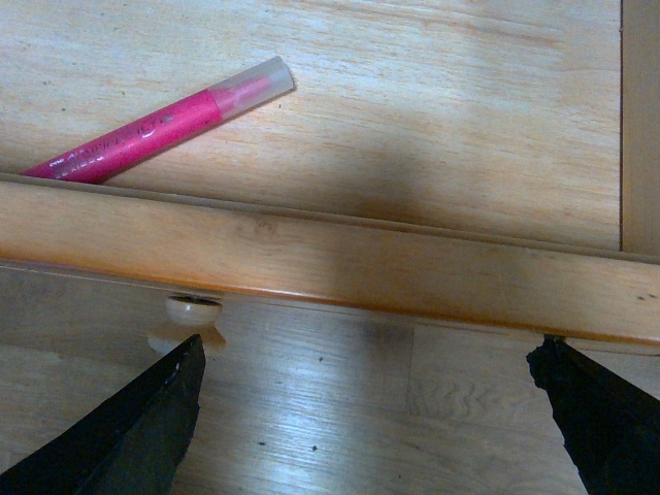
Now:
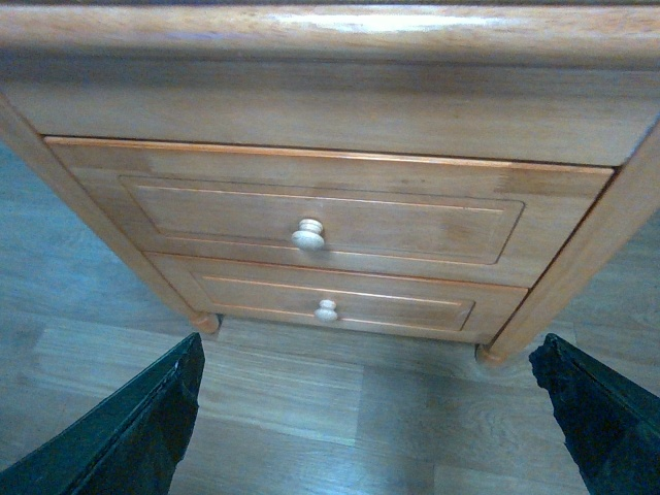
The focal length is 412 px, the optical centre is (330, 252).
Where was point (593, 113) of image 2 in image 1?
out of view
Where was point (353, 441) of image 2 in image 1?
hidden
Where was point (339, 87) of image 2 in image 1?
out of view
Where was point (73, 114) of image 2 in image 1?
out of view
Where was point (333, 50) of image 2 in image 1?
out of view
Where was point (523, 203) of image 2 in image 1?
out of view
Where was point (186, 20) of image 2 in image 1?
out of view
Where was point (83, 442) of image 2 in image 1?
on the gripper
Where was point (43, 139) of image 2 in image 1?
out of view
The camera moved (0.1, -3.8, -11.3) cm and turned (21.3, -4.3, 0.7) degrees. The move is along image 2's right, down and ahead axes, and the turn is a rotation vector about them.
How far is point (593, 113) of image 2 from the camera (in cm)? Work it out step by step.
Match in image 1: out of view, so can't triangulate
Depth ≈ 20.2 cm
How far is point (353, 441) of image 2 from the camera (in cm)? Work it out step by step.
Match in image 1: hidden, so can't triangulate
Depth ≈ 53.6 cm
